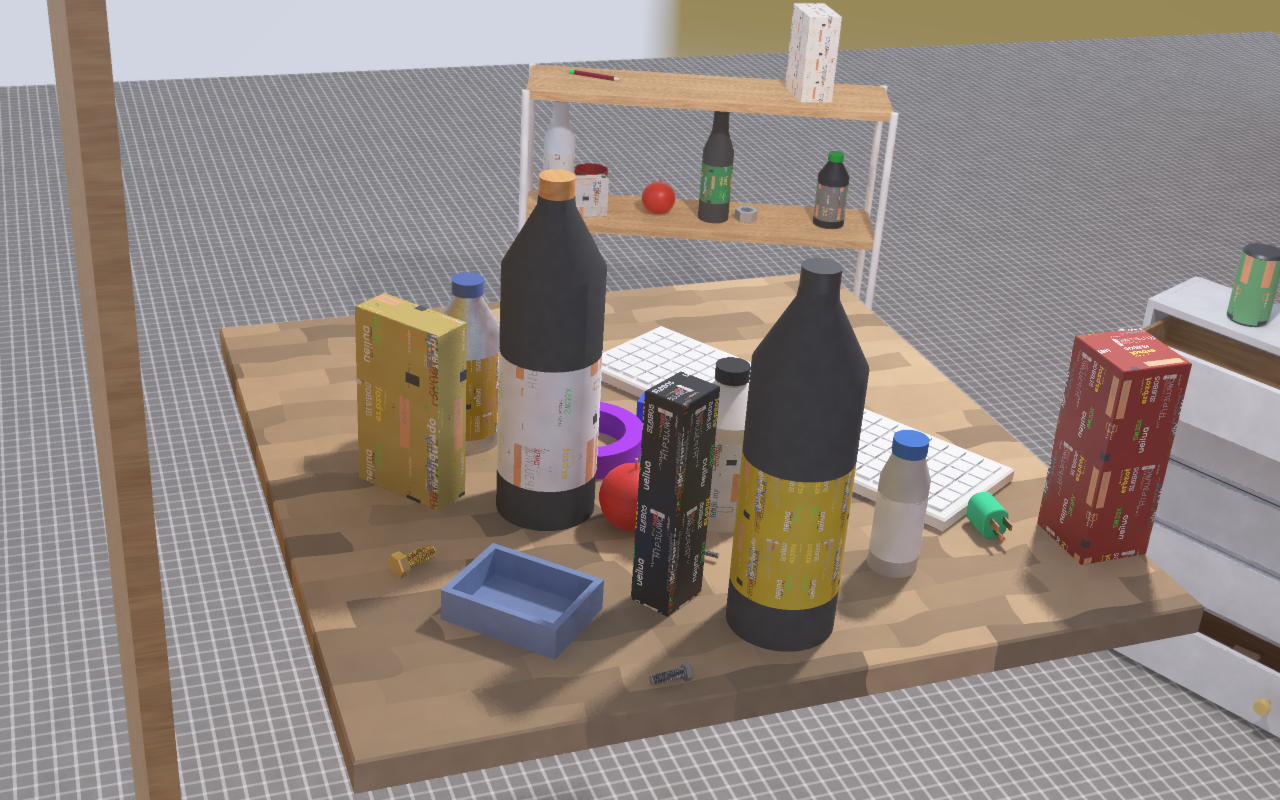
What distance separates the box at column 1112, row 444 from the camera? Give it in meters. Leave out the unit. 1.36
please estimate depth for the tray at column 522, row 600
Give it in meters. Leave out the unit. 1.31
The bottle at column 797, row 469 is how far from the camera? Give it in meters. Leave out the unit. 1.20
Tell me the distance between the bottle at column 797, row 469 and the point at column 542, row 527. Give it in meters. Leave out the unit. 0.30
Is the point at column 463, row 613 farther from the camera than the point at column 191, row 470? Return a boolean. False
